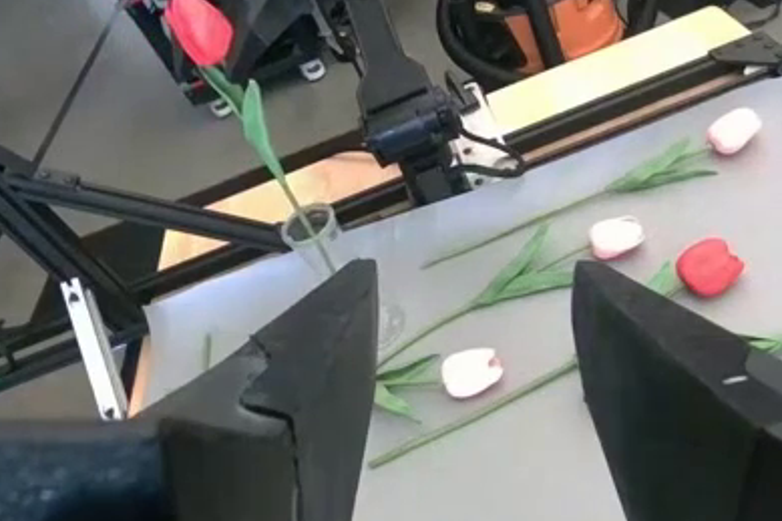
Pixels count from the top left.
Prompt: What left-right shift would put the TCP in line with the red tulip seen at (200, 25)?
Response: Left 149 millimeters.

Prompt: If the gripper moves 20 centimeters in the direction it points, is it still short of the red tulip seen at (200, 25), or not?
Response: Yes.

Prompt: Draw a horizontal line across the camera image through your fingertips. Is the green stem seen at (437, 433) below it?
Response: Yes.

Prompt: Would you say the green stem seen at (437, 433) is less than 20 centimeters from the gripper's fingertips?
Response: No.

